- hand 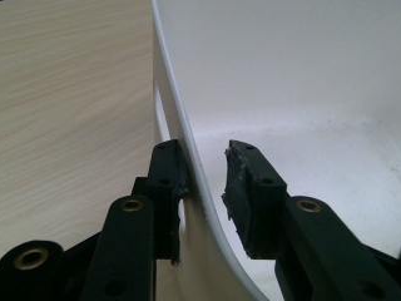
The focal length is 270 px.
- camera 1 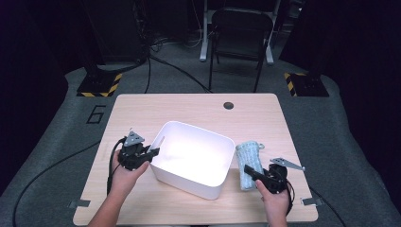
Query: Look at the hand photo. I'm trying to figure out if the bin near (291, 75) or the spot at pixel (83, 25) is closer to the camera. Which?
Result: the bin near (291, 75)
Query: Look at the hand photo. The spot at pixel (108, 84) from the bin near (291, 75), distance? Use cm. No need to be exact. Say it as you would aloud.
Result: nineteen centimetres
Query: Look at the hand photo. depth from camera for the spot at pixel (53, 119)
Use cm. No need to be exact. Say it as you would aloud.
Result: twenty-five centimetres
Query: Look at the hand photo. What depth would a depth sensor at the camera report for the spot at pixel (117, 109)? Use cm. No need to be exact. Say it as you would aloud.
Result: twenty-seven centimetres
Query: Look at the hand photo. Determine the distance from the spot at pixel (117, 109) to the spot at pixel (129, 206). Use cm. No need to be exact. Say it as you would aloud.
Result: twenty-two centimetres
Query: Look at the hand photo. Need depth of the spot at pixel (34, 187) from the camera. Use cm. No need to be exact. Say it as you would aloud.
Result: twenty-one centimetres
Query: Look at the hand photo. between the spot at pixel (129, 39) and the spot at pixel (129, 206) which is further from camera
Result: the spot at pixel (129, 39)
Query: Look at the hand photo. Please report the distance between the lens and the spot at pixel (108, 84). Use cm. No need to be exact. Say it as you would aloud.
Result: twenty-nine centimetres
